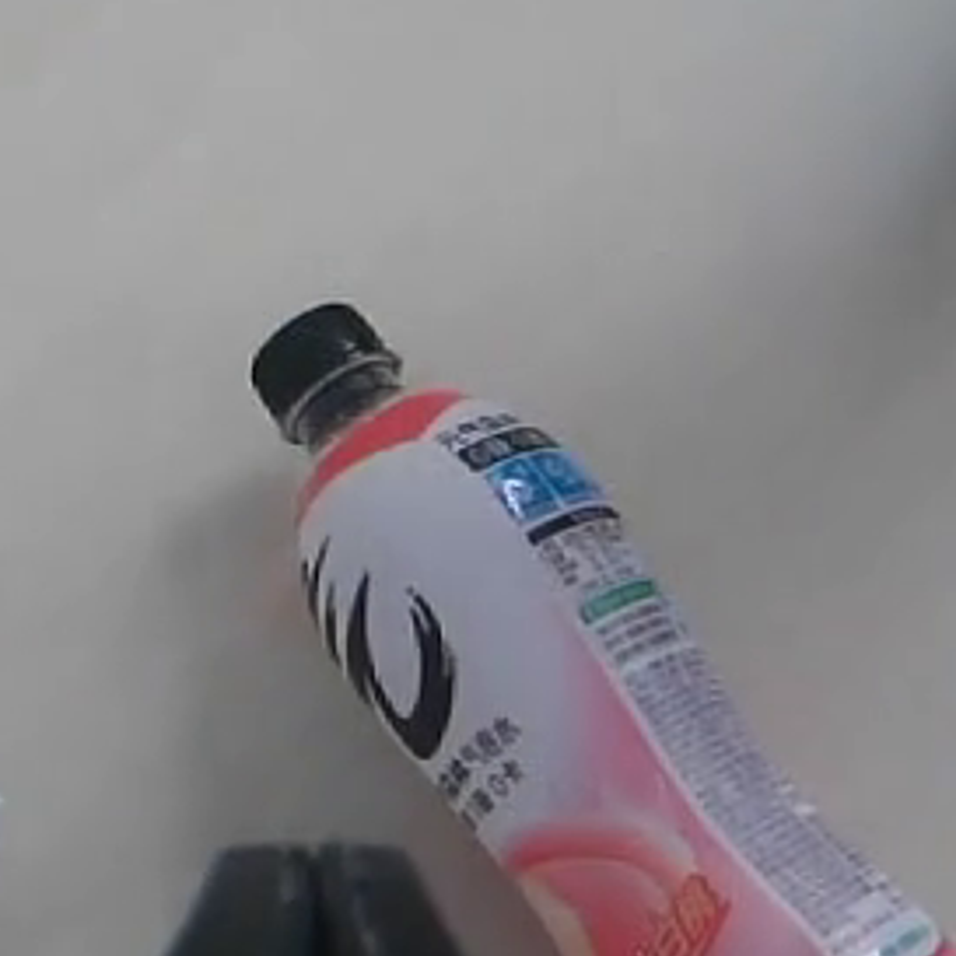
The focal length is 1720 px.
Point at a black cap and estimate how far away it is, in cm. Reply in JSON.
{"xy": [316, 362], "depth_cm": 37.6}
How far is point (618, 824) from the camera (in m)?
0.32
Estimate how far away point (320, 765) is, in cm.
38.9
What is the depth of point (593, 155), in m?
0.45
